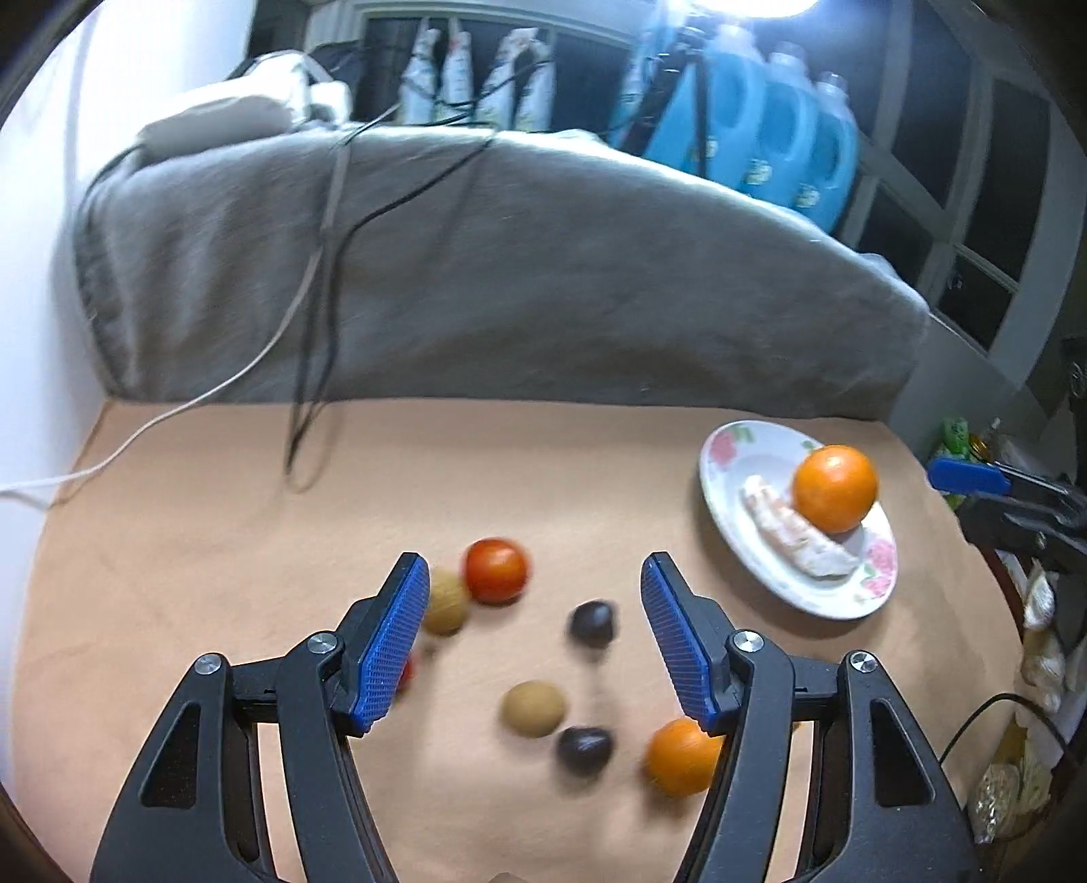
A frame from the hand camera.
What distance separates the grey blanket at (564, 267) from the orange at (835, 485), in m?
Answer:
Straight line: 0.235 metres.
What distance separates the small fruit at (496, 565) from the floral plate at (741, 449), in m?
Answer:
Straight line: 0.212 metres.
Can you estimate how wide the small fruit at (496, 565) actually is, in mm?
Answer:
It's about 31 millimetres across.
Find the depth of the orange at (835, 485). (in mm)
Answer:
Its depth is about 233 millimetres.
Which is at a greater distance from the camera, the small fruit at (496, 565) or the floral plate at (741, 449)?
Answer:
It's the floral plate.
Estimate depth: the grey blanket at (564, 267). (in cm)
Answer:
24.7 centimetres.
